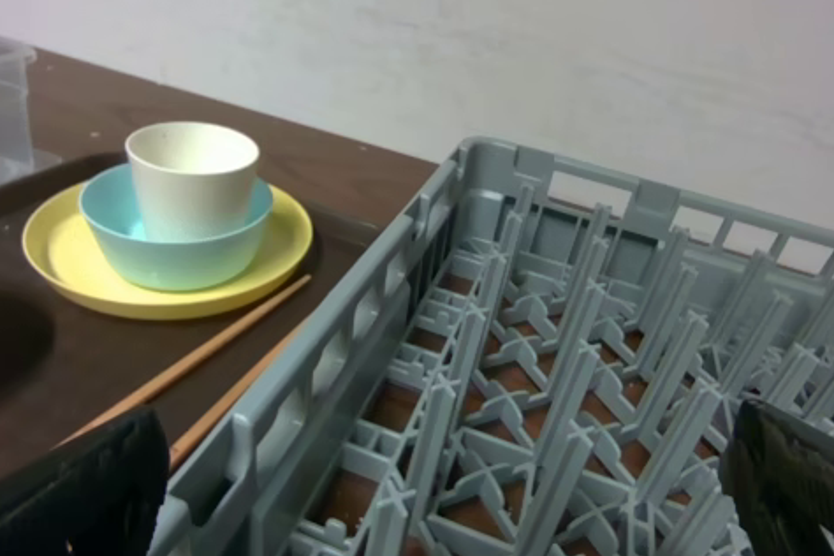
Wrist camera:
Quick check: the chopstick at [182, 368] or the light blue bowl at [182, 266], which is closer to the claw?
the chopstick

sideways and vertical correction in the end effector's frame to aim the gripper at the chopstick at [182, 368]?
5.5 in to the left; 4.7 in down

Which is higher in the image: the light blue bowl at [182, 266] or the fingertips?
the light blue bowl at [182, 266]

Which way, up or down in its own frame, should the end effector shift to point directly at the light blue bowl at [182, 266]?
down

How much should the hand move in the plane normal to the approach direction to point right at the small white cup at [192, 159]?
6.4 in to the left; 1.3 in down

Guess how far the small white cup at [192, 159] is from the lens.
14.7 in

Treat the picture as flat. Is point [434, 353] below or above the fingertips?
above

